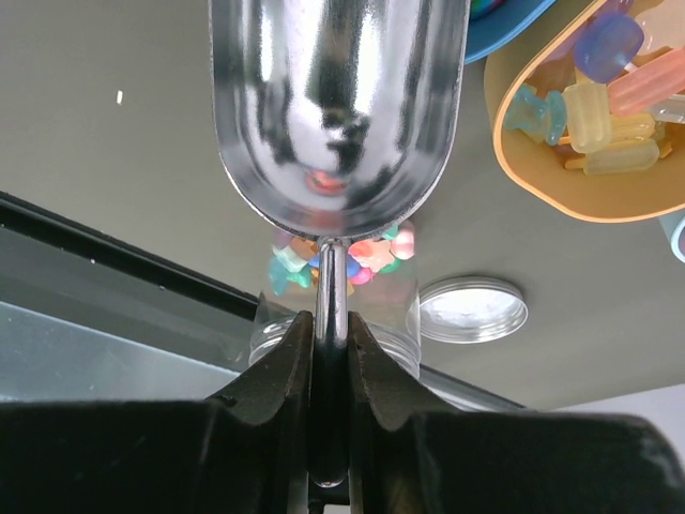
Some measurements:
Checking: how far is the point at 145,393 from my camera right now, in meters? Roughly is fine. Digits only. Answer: 0.54
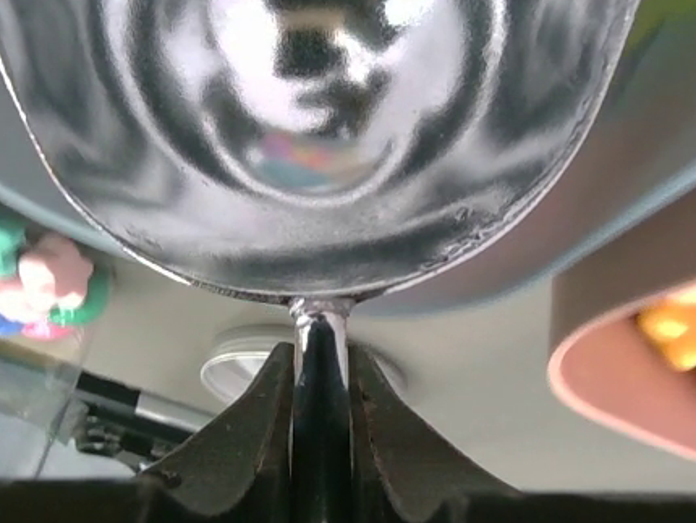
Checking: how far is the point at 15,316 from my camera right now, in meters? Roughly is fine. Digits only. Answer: 0.21
